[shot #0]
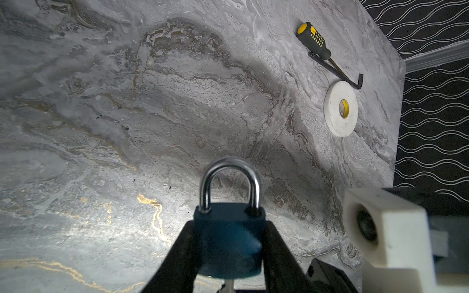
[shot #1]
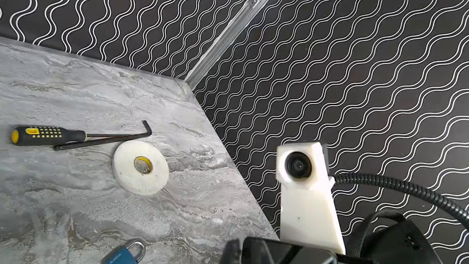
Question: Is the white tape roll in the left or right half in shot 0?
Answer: right

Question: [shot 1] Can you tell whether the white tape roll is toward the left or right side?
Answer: left

